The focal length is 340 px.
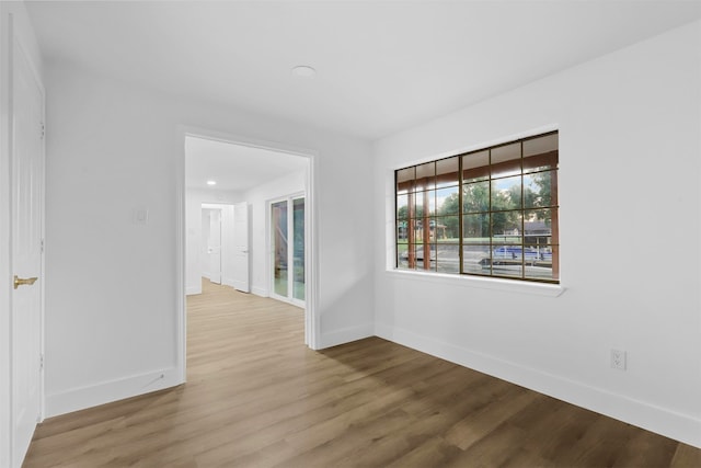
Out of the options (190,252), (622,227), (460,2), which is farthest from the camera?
(190,252)

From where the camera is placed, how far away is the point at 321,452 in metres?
1.97

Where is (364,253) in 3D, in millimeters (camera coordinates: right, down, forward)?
(169, 244, 4223)

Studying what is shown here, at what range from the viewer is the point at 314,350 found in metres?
3.73

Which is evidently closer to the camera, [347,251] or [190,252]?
[347,251]

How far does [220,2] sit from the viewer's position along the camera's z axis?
1829 mm

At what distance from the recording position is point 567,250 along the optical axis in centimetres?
260

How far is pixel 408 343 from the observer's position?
382 centimetres

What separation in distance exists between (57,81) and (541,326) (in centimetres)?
406

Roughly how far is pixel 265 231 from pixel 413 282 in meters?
4.25

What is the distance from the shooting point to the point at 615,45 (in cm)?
225

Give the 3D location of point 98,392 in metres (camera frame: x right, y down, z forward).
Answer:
(-1.87, 1.17, 2.52)

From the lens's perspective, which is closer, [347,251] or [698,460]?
[698,460]

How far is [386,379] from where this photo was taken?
295 centimetres

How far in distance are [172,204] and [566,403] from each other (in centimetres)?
346

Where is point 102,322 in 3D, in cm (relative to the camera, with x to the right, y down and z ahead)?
(-187, 67, 257)

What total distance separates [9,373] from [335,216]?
2899mm

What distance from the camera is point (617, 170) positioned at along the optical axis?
233cm

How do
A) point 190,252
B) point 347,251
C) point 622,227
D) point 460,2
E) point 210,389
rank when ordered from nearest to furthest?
1. point 460,2
2. point 622,227
3. point 210,389
4. point 347,251
5. point 190,252

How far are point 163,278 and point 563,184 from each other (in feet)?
10.8

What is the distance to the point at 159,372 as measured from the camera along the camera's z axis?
110 inches

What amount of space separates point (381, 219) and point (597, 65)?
249 cm

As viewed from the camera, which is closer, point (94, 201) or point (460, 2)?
point (460, 2)
